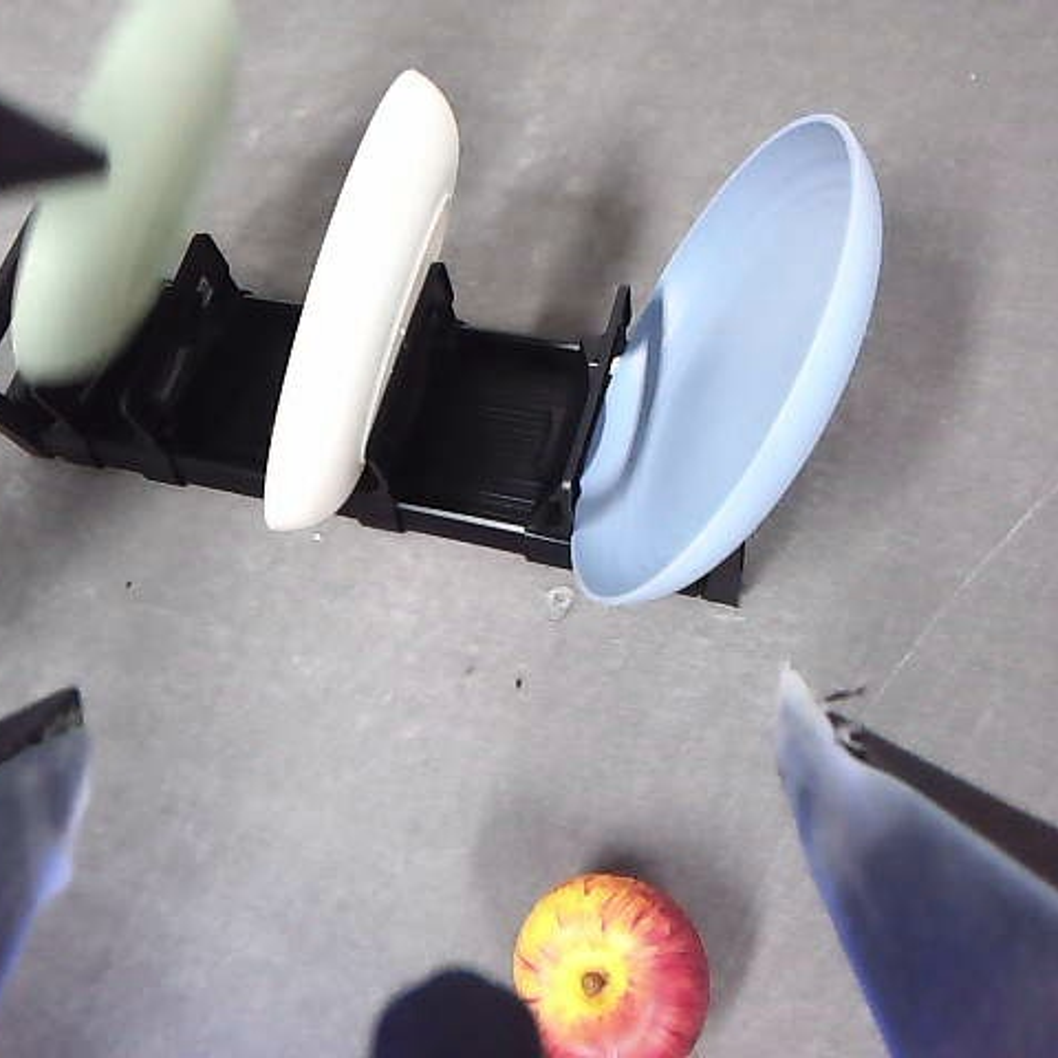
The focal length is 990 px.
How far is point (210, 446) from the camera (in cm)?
53.9
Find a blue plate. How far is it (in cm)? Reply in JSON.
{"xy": [737, 364], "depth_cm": 40.8}
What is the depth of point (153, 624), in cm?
51.3
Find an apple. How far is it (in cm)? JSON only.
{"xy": [609, 953], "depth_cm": 34.9}
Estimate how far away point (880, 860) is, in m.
0.094
